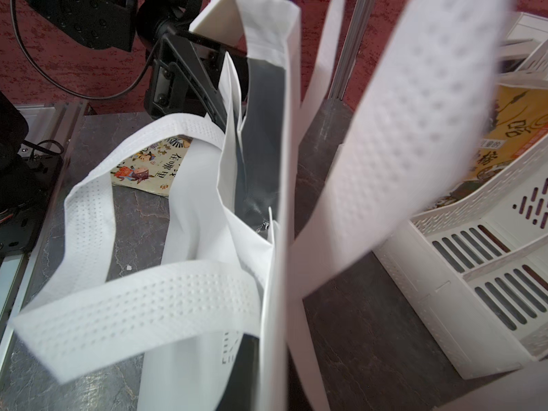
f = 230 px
From the camera, how far is the point at <445, 276>?
A. 28 centimetres
B. 58 centimetres
Answer: A
How far is the point at <94, 76> located from the point at <445, 276>?
A. 76 centimetres
B. 45 centimetres
Answer: A
Please tell me the depth of the point at <378, 329> as seen from the camera.
A. 31 centimetres
B. 19 centimetres
C. 12 centimetres
D. 7 centimetres
Answer: A
Of the point at <457, 351> and the point at <94, 76>, which sits deeper in the scene?
A. the point at <94, 76>
B. the point at <457, 351>
Answer: A
which one closer to camera, the point at <345, 357> or the point at <471, 271>?
A. the point at <471, 271>
B. the point at <345, 357>
Answer: B
What's the length of the vector from the point at <471, 271> to the point at <457, 351>?
A. 19 centimetres
B. 55 centimetres
C. 33 centimetres
D. 11 centimetres
Answer: D
